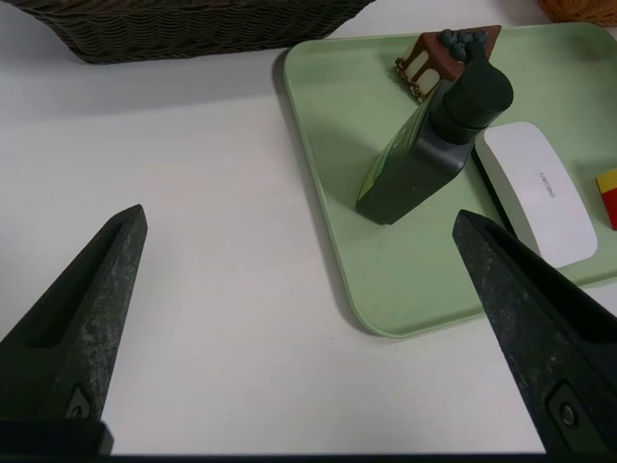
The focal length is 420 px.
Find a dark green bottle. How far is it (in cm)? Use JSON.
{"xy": [423, 158], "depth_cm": 24.9}
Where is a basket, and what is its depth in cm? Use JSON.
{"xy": [114, 31], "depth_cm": 29.7}
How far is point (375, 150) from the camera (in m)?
0.361
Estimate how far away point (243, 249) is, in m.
0.315
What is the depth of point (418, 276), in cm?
33.0
